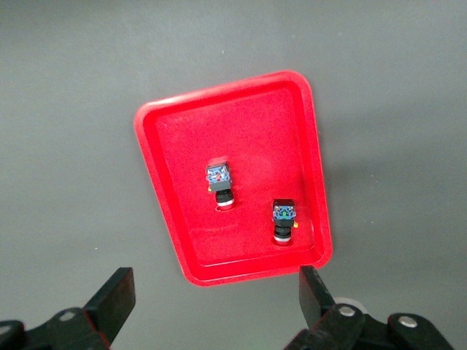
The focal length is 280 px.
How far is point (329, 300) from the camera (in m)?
0.12
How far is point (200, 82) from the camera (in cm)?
42.6
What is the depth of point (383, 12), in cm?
38.7
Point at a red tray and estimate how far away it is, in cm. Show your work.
Location: (255, 123)
Edge pixels: (217, 86), (261, 277)
Size in pixels = √((261 - 217)² + (277 - 86)²) = 196 px
Actual size ≈ 33.1 cm
Depth = focal length × actual size / size in pixels = 280 × 33.1 / 196 = 47.3 cm
